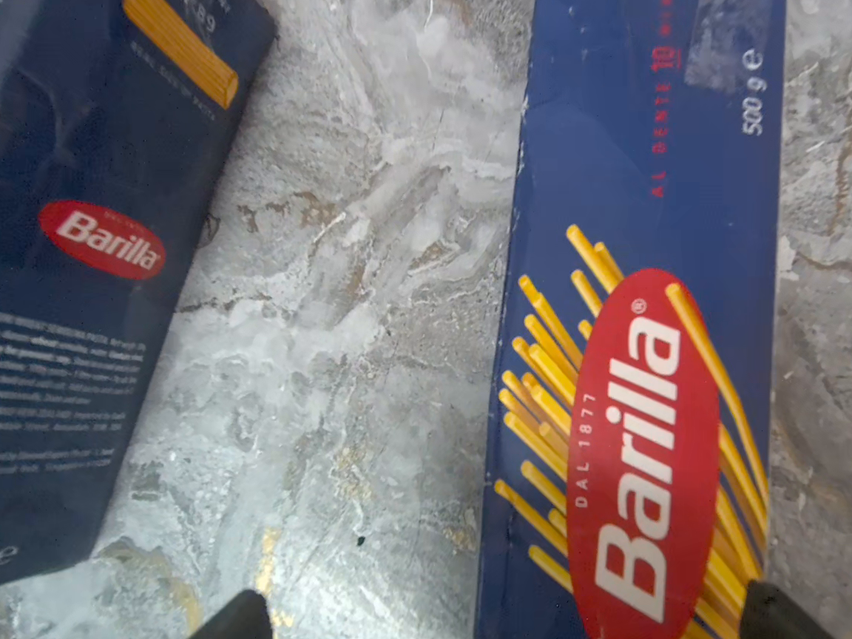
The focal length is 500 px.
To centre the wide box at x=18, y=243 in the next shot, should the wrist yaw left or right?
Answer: left
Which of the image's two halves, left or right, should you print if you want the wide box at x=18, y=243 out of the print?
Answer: right
